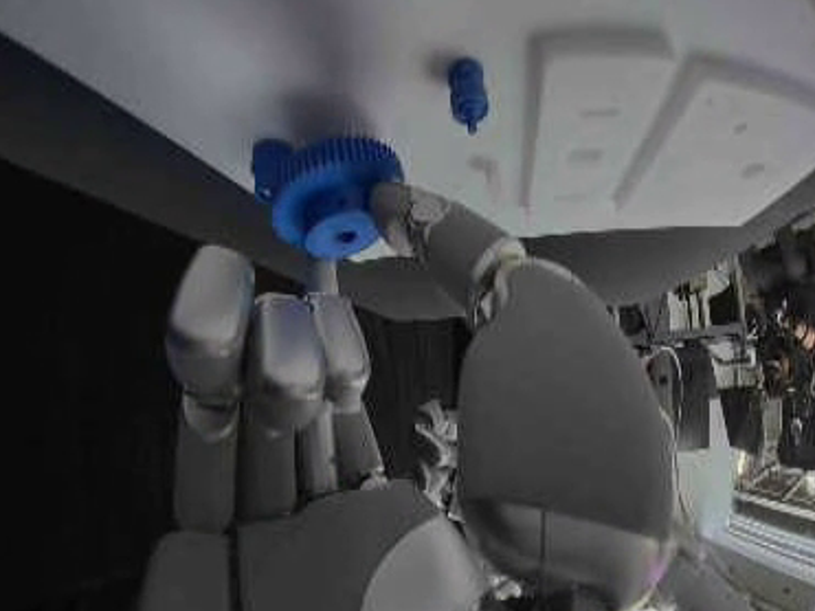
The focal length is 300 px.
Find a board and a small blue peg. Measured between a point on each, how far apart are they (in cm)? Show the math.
Board: at (603, 86), depth ~ 8.0 cm
Small blue peg: at (466, 91), depth ~ 8.8 cm
Difference across the image ~ 5.3 cm
Depth difference = 8.8 - 8.0 = 0.8 cm
Straight-line distance = sqrt(difference across the image**2 + depth difference**2) = sqrt(5.3**2 + 0.8**2) = 5.4 cm
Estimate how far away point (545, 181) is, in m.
0.143
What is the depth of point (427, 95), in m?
0.105
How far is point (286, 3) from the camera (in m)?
0.068
